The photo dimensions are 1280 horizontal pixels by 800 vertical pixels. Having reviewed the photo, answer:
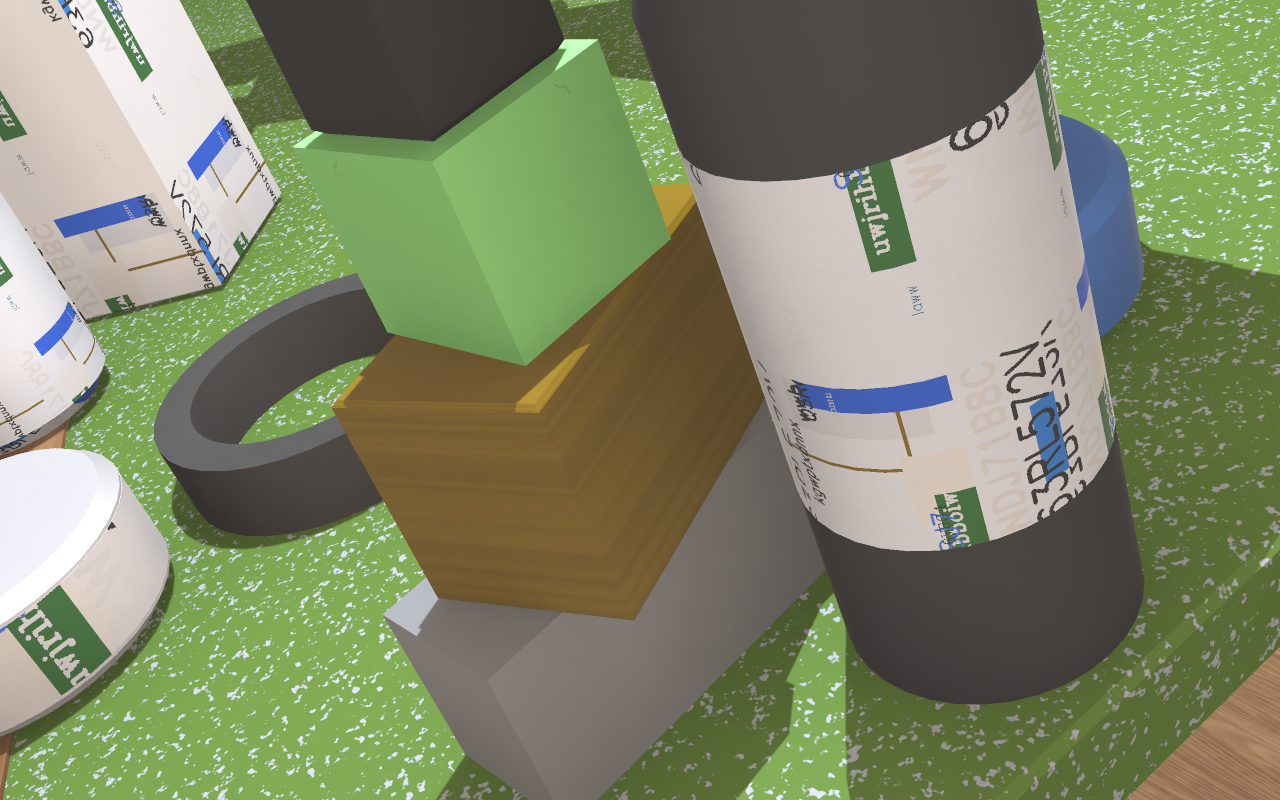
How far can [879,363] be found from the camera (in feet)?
0.74

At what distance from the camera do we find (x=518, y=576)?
0.859ft

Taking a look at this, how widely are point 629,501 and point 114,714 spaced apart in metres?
0.18

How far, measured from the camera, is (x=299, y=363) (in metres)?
0.46

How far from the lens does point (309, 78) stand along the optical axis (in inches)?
9.27

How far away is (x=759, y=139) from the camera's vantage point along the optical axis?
0.687ft

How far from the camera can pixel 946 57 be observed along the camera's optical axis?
201 mm

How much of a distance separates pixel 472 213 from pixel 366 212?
26mm

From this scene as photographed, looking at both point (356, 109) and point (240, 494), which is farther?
point (240, 494)

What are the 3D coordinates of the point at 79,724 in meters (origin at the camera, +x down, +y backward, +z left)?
(0.081, -0.358, 0.140)

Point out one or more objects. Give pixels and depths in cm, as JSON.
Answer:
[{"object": "cube", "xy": [497, 211], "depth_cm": 23.0}]

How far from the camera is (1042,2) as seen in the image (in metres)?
0.51

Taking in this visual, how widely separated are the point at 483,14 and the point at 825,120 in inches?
2.37

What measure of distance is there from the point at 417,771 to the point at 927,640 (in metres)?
0.11

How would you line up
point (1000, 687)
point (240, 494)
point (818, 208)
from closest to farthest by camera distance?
point (818, 208), point (1000, 687), point (240, 494)

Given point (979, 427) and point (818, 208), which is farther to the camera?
point (979, 427)

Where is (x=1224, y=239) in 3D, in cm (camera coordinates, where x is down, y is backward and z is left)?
(-4.1, -36.3, -14.8)

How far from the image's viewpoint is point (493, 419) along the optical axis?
9.28 inches
